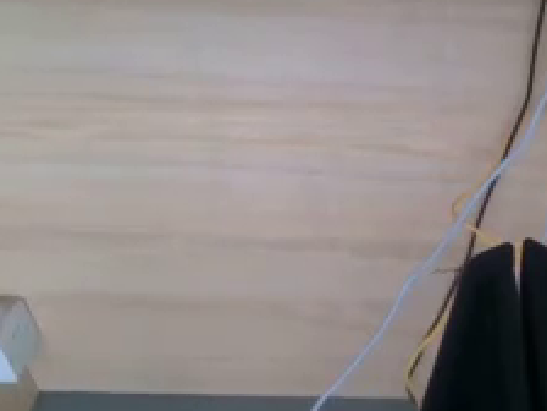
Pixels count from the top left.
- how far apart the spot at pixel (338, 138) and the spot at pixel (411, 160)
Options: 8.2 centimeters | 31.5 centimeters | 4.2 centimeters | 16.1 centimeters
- 8.2 centimeters
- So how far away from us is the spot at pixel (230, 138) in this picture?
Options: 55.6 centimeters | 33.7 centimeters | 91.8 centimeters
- 91.8 centimeters
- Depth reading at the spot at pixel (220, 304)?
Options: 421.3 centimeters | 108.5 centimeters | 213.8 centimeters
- 108.5 centimeters
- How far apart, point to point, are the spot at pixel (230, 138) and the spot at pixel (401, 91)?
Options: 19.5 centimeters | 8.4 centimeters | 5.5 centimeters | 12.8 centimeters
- 19.5 centimeters
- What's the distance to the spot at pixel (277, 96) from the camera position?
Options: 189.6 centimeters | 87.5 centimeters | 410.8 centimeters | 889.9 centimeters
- 87.5 centimeters
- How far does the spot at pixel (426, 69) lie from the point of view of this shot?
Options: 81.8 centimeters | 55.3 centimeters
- 81.8 centimeters
